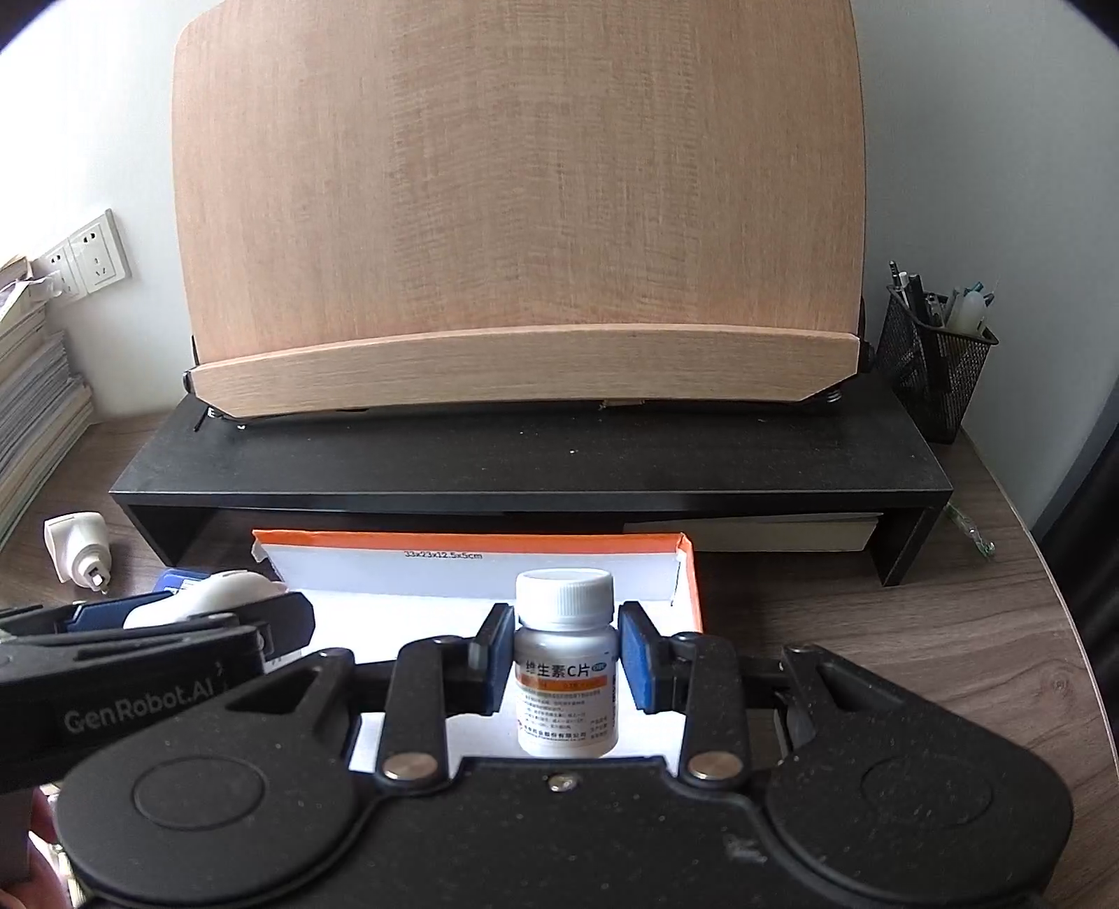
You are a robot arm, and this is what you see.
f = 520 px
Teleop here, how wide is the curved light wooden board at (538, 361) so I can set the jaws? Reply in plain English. I'd put it at 3.6 centimeters.
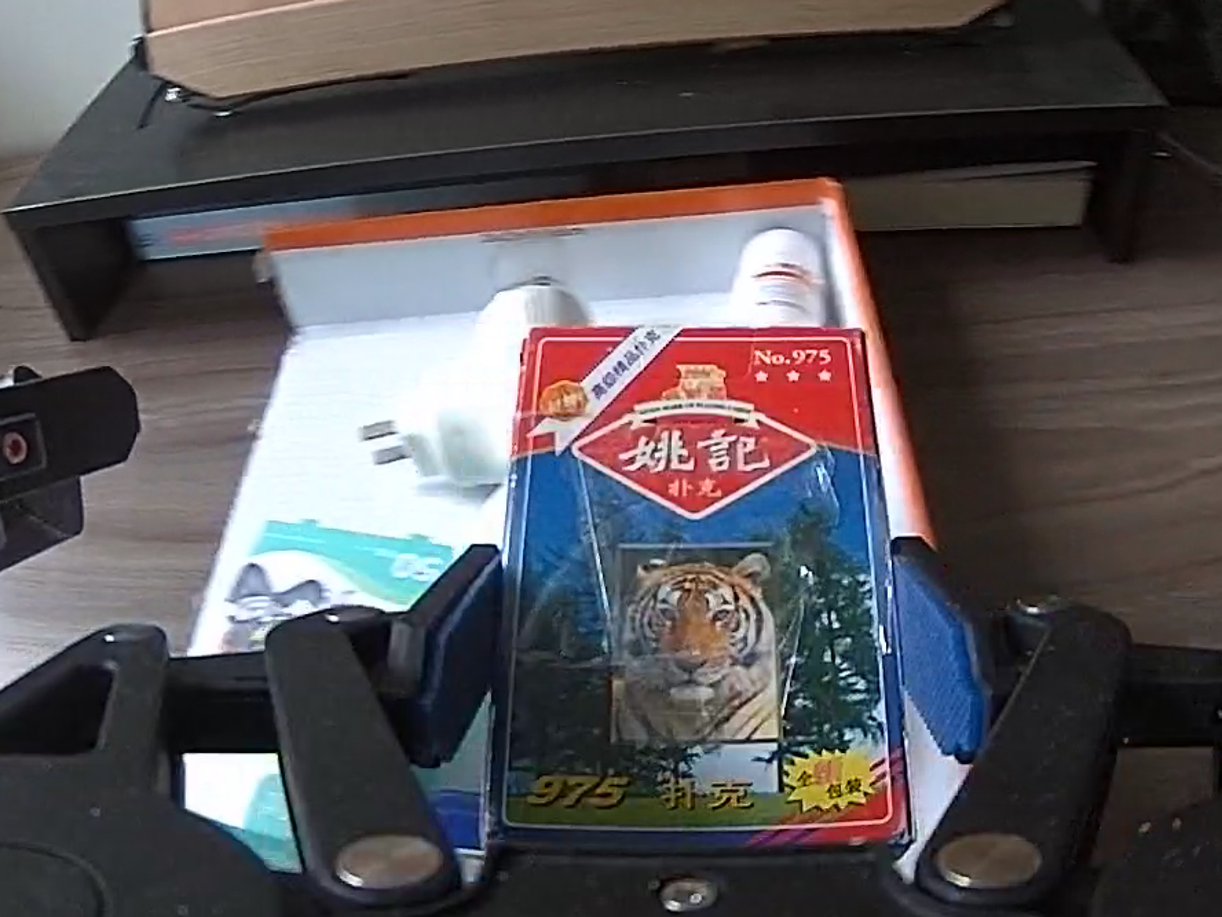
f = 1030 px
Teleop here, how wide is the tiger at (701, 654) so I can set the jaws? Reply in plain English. I'd put it at 2.0 centimeters.
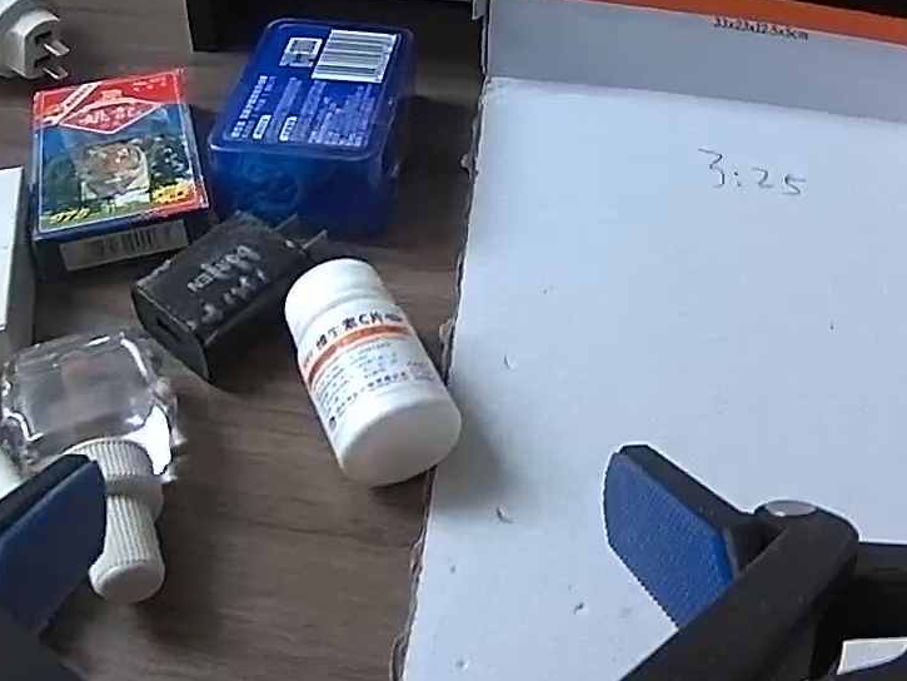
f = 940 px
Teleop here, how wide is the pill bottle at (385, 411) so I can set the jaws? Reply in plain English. I'd put it at 3.1 centimeters.
